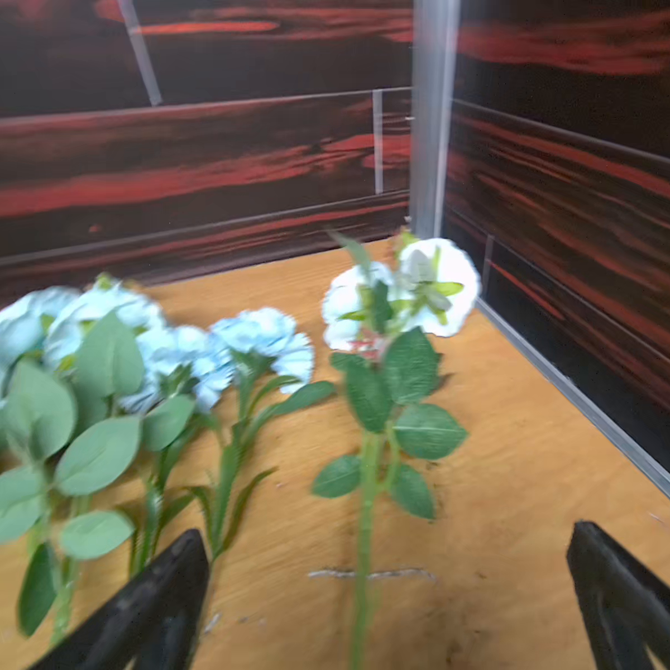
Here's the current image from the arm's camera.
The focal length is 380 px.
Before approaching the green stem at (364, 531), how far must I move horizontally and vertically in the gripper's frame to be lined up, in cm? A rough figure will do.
left by 1; down by 9
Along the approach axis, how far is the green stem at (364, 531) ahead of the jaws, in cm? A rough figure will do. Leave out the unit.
7
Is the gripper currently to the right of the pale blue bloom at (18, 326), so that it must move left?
yes
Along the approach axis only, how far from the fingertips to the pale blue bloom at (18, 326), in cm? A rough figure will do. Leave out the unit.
17
